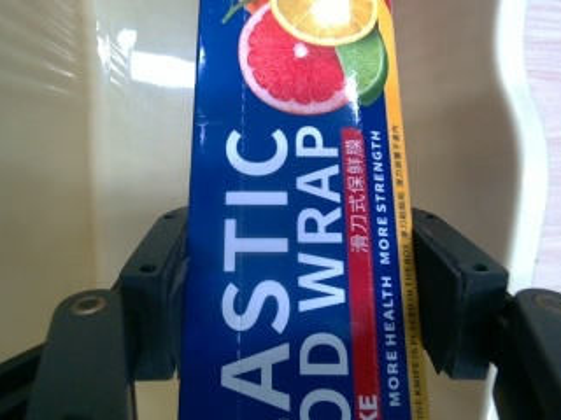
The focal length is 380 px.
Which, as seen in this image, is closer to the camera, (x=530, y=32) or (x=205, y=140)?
(x=205, y=140)

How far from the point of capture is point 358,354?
8.3cm

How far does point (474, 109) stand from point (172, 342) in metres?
0.107

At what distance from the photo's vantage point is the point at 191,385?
79mm

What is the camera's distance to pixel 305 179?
0.090 meters

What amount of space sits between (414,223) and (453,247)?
0.042 ft

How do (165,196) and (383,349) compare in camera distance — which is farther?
(165,196)

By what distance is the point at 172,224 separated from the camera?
0.089 meters

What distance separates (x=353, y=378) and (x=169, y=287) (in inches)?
1.71

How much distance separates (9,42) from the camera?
0.130m

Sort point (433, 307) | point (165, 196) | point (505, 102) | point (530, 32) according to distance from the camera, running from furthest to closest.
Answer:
point (530, 32) > point (165, 196) > point (505, 102) > point (433, 307)

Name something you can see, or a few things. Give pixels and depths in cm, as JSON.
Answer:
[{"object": "plastic wrap box", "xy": [298, 263], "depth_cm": 8.6}]

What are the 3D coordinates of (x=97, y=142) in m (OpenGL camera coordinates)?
(-0.107, 0.039, -0.215)

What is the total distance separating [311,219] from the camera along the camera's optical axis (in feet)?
0.289

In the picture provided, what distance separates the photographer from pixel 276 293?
0.084m

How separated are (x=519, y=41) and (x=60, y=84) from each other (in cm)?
18.4

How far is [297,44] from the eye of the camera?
9.6 centimetres

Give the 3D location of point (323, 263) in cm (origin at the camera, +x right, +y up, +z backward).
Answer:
(0.9, -1.2, -8.6)
